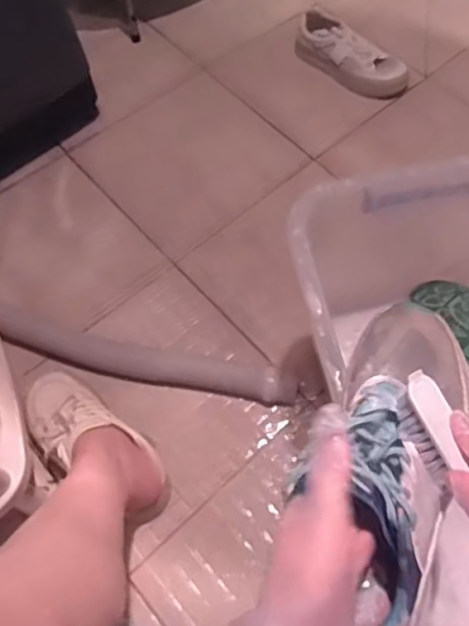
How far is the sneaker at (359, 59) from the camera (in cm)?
114.3
